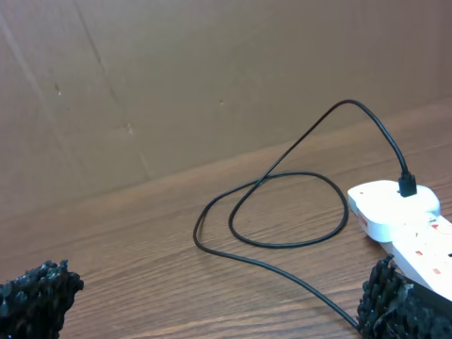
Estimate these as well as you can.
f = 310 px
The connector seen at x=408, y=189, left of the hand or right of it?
right

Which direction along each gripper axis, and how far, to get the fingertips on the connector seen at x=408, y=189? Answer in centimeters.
18.1 cm right, 7.0 cm down, 18.9 cm forward

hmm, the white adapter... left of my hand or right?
right

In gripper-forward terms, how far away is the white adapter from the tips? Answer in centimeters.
13.0 cm

